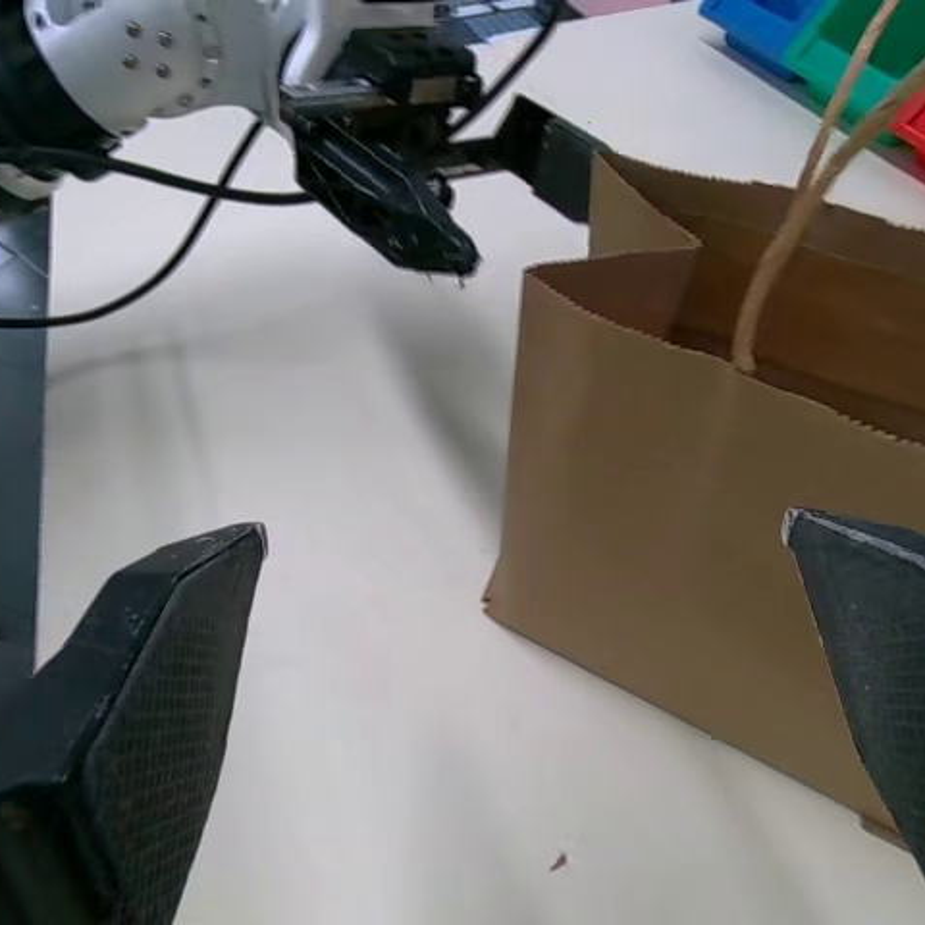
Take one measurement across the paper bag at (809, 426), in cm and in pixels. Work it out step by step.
Real size ~ 16.9 cm
Endpoints: (738, 747), (857, 215)
Size in pixels = sqrt((857 - 738)**2 + (747 - 215)**2) = 545 px
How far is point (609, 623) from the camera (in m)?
0.246
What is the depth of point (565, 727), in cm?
26.2
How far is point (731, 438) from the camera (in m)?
0.173
